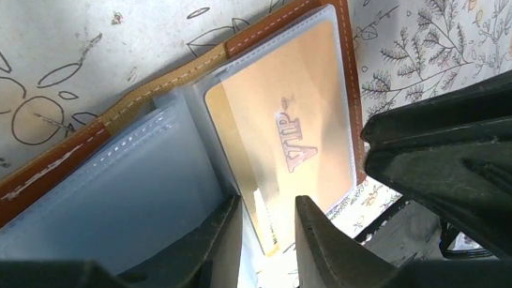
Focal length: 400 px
<question>How far does the gold card near 277,106 sit to either side of the jaws?</question>
<answer>Right 0.3 cm</answer>
<question>Say the depth of the gold card near 277,106.</question>
<answer>About 13.8 cm</answer>
